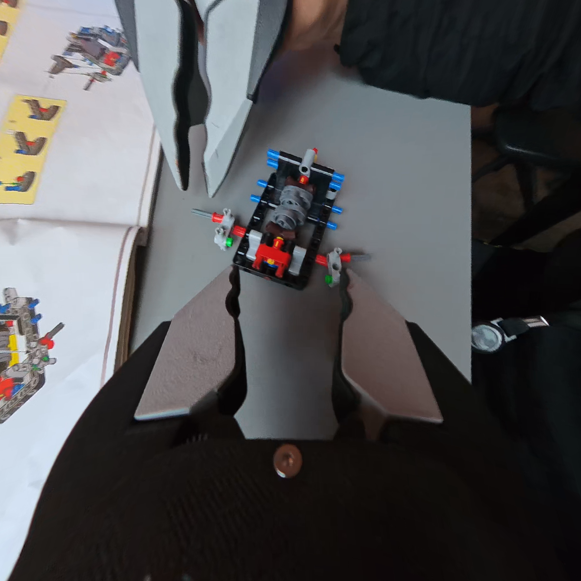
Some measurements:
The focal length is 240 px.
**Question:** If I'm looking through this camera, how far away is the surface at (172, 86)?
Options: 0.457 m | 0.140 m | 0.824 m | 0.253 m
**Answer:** 0.140 m

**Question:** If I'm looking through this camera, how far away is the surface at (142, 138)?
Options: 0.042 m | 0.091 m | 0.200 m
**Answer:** 0.200 m

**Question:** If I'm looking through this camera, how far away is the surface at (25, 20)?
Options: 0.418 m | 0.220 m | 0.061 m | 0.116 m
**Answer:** 0.220 m

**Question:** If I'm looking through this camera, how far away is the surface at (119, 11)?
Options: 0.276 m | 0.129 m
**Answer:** 0.129 m

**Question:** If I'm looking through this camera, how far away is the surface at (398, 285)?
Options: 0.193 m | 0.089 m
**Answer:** 0.193 m

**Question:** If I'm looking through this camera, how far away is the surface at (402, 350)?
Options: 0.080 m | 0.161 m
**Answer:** 0.080 m

